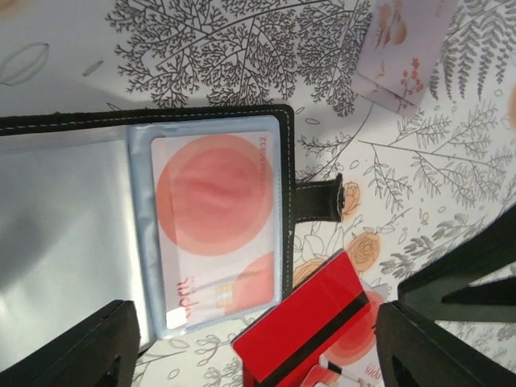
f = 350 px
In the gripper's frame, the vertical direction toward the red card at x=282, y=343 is down.
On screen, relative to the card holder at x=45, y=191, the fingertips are lower.
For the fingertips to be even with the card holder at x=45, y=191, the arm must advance 5 cm.
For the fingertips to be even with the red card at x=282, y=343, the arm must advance 8 cm.
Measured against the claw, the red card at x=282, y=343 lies right.
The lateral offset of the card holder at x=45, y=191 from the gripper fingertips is 8 cm left.
